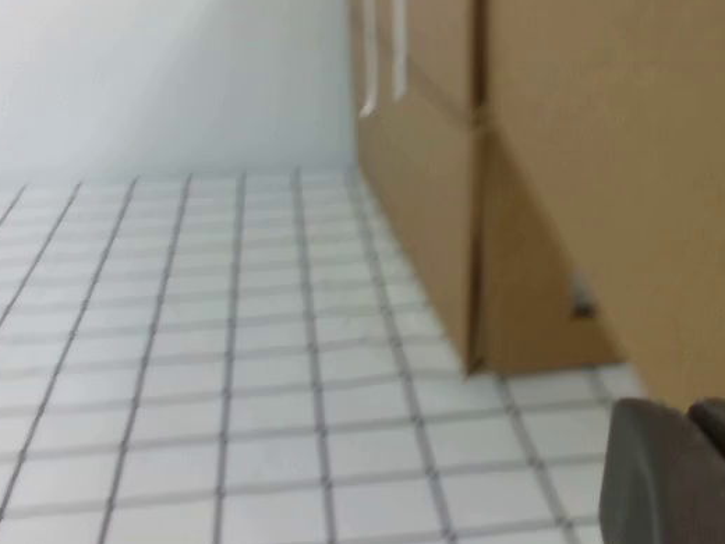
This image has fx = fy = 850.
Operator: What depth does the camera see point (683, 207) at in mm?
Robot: roughly 180 millimetres
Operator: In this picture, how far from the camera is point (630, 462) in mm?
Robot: roughly 104 millimetres
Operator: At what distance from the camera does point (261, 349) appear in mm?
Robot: roughly 427 millimetres
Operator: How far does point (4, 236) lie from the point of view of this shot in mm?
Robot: roughly 589 millimetres
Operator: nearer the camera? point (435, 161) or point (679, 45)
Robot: point (679, 45)
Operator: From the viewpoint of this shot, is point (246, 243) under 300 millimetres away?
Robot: no
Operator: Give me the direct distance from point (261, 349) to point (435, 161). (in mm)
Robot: roughly 128 millimetres
